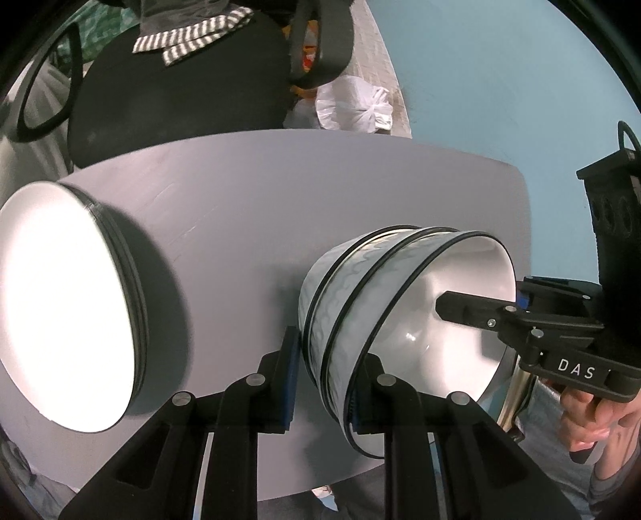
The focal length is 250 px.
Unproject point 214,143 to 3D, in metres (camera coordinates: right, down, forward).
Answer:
(-0.066, -0.080, 0.131)

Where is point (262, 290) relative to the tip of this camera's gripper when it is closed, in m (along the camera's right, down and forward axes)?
(-0.035, -0.022, 0.021)

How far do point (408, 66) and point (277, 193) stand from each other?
23.26 inches

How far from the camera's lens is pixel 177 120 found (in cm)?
28.8

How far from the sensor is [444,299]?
13.5cm

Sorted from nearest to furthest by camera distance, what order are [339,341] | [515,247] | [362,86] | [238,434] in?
[238,434]
[339,341]
[515,247]
[362,86]

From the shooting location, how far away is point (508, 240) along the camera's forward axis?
0.882 feet

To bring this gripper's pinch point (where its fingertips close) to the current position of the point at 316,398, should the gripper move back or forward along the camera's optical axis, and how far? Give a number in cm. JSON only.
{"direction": "forward", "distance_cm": 4.1}

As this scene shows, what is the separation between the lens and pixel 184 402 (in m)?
0.061

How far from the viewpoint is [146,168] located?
115 mm

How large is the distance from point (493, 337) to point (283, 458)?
0.187m

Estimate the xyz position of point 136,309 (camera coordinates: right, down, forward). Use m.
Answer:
(-0.096, 0.021, 0.103)

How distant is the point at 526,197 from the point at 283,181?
0.401 m

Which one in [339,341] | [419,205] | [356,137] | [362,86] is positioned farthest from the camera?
[362,86]

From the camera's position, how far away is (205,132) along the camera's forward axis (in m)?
0.312

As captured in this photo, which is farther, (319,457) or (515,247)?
(515,247)

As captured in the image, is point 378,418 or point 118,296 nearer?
point 378,418

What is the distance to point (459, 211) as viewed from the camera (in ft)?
0.715

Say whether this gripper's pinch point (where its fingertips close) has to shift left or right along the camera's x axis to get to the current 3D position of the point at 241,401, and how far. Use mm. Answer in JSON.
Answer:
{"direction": "left", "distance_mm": 23}

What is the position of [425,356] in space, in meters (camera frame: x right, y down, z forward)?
(0.068, 0.055, 0.142)

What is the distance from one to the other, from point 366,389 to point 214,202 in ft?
0.419

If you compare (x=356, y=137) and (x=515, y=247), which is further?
(x=515, y=247)

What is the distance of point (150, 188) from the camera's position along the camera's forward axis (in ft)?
0.388

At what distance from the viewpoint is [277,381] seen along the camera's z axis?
77mm

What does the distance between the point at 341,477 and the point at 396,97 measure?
765 millimetres

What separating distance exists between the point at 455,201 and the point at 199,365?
0.859 feet

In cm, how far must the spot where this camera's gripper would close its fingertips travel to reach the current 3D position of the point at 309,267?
4.9
